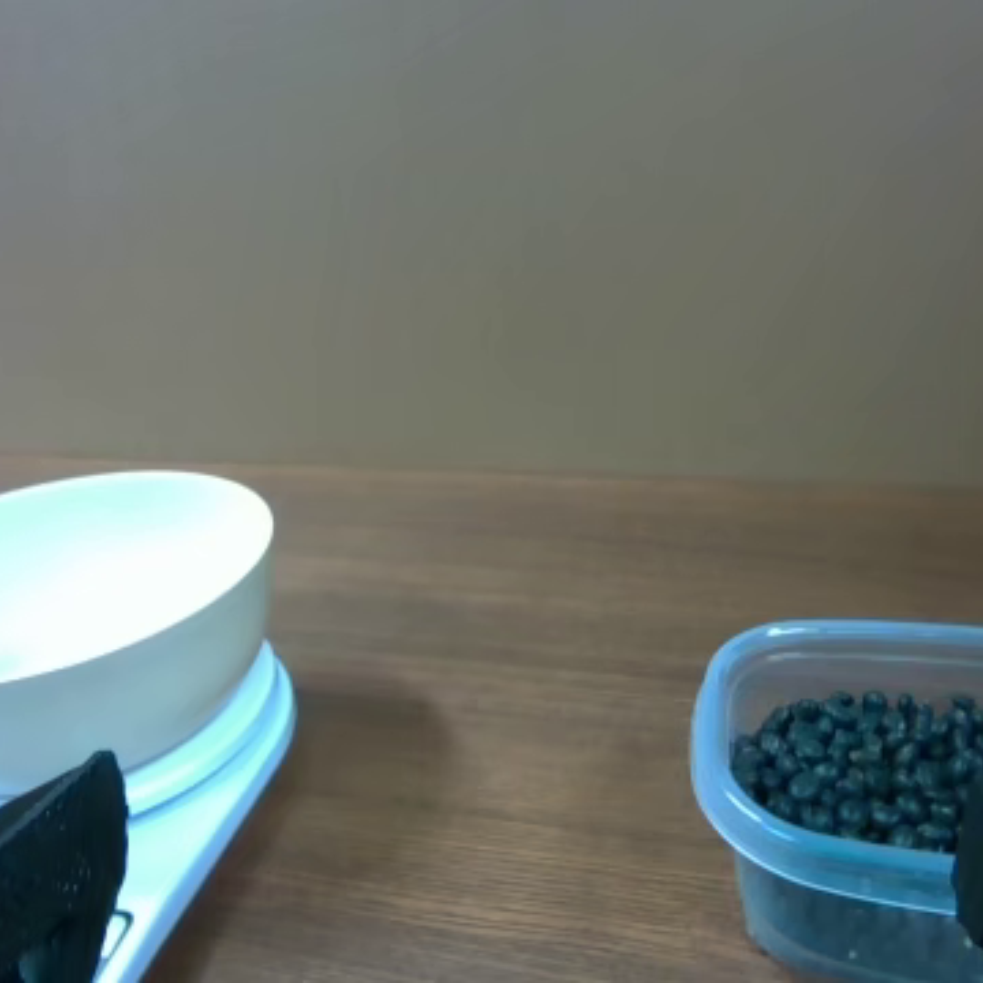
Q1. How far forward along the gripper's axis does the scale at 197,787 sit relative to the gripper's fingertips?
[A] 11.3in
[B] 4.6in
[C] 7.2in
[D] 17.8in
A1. C

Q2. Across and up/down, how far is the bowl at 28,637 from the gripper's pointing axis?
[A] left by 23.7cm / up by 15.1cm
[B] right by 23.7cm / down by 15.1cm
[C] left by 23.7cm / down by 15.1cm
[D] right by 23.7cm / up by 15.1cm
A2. C

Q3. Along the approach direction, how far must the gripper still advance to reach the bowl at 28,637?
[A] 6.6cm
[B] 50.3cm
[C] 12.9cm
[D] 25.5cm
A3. D

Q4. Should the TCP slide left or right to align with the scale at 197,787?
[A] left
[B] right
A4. A

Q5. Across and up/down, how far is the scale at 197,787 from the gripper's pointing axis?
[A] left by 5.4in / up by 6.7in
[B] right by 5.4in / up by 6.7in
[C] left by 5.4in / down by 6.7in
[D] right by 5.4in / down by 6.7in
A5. C

